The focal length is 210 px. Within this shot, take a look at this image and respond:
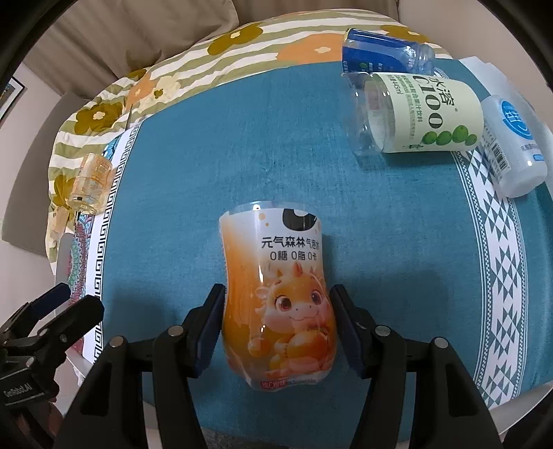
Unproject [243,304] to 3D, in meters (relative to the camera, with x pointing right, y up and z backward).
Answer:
(-0.014, -0.029, -0.086)

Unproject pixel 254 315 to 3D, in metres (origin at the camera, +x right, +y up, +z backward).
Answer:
(-0.009, -0.033, -0.082)

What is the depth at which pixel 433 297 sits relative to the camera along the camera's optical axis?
110mm

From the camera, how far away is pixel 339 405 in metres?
0.106

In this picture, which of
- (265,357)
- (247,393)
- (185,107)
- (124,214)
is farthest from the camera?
(185,107)

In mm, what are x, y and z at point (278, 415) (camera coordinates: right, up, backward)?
(1, -130, -113)

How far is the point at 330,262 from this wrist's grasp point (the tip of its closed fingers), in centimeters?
4.0

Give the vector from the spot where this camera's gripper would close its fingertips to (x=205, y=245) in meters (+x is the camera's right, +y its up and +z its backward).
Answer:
(-0.059, 0.029, -0.037)

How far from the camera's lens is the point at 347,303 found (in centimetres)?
9.3

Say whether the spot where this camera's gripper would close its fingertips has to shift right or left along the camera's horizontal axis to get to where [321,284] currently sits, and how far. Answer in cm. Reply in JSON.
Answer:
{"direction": "right", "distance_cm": 2.0}

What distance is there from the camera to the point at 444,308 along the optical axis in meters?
0.105

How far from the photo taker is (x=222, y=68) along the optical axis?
559 mm

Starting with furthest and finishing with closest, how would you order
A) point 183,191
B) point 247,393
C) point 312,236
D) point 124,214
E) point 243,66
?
point 243,66, point 124,214, point 183,191, point 247,393, point 312,236

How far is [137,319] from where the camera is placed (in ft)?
0.554

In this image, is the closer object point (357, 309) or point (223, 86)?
point (357, 309)

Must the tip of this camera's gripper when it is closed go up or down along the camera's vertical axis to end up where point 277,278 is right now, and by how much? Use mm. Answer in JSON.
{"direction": "up", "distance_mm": 19}

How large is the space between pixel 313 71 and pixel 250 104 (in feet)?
0.290

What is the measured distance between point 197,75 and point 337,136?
0.786 meters

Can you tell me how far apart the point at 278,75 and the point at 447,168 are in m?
0.212

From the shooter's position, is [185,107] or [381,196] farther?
[185,107]

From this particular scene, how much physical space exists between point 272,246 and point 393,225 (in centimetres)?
9.2

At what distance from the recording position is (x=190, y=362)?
63 mm

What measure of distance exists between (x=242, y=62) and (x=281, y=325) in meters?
0.778

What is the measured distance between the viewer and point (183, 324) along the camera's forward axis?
0.264 feet

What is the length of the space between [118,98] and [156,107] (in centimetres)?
55.0

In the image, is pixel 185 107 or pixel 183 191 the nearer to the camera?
pixel 183 191

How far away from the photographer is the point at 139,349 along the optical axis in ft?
0.210
